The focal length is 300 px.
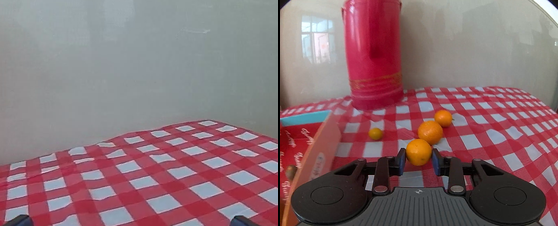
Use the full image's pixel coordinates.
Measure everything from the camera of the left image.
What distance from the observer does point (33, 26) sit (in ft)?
1.73

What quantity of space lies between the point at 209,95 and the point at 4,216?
51.0 cm

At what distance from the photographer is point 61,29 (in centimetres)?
54.7

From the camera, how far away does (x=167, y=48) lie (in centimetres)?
62.9

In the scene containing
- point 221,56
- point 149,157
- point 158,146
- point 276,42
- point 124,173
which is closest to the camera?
point 124,173

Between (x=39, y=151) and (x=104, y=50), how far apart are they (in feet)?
0.76

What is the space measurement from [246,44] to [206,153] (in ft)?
1.21

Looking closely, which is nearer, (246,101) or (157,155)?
(157,155)

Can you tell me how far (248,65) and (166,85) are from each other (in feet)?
0.77

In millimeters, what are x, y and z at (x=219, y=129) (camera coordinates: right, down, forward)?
(158, 31, 579)

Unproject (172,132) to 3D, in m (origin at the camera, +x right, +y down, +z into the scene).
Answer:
(0.067, 0.039, 0.592)

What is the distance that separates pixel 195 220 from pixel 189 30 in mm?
465

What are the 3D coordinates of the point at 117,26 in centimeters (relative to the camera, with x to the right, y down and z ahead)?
(-4.3, -17.4, 58.6)

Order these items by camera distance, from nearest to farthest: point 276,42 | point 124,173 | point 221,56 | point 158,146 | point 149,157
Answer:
point 124,173, point 149,157, point 158,146, point 221,56, point 276,42

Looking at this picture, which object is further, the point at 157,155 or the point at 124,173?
the point at 157,155

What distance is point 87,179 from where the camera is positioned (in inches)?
16.32

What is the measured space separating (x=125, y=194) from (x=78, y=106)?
26.4cm

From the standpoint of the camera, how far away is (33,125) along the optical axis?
1.804ft

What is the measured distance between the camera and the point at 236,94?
2.320ft

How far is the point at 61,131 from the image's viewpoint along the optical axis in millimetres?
571

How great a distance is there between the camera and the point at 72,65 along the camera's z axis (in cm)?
56.4

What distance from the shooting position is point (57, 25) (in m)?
0.54
